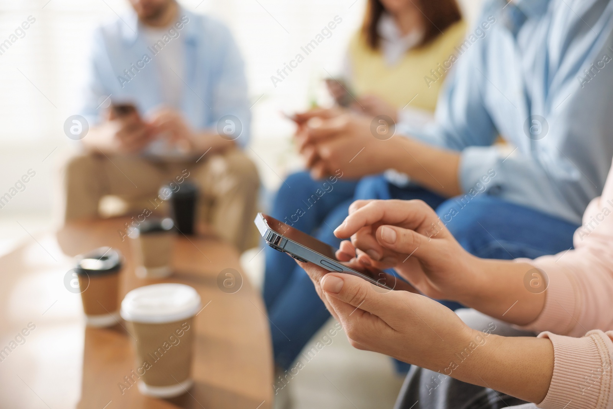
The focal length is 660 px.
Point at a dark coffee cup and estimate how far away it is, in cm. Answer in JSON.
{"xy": [100, 286], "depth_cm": 92.4}
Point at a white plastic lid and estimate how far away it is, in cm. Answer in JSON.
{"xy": [161, 303], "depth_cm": 79.1}
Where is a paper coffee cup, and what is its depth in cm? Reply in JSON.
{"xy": [162, 336], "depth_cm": 76.7}
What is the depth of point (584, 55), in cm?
101.2
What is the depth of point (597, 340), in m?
0.671
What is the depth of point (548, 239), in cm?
96.8
